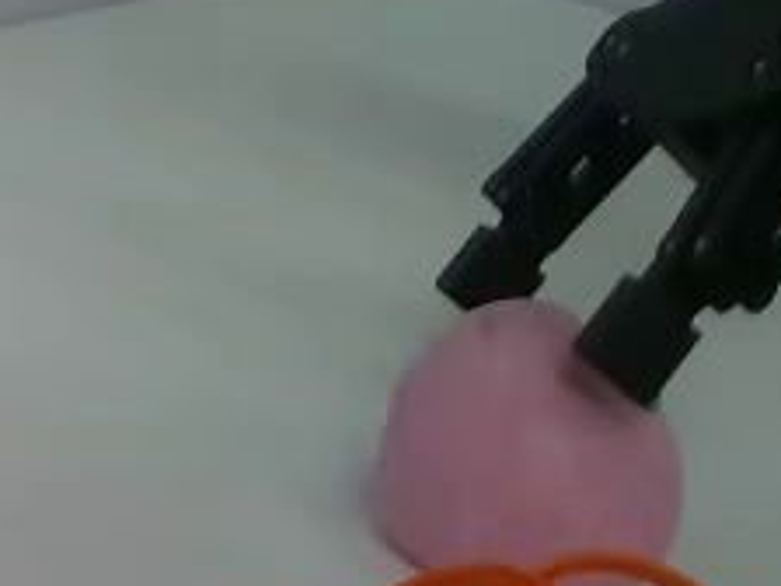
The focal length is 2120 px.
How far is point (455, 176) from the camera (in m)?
0.70
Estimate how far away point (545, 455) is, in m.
0.42
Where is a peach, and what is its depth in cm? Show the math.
Location: (528, 469)
Opposite edges: (385, 439), (671, 426)
Size in the image = √((671 − 385)² + (439 − 426)²) = 286 px
True size ≈ 5.9 cm
Distance from the camera = focal length × true size ÷ size in the image = 2120 × 5.9 ÷ 286 = 43.7 cm
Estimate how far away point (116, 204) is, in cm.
61.2
